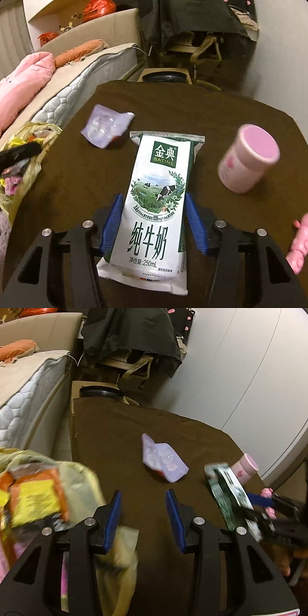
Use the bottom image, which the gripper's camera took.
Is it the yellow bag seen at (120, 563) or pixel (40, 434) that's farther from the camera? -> Pixel (40, 434).
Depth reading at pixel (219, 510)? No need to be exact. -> About 21cm.
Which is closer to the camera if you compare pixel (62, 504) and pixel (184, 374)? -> Pixel (62, 504).
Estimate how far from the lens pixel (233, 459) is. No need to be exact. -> About 39cm.
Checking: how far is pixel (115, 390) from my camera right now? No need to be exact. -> About 77cm.
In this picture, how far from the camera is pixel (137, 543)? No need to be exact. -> About 13cm.
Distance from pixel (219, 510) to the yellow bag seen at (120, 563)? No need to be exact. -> About 18cm.
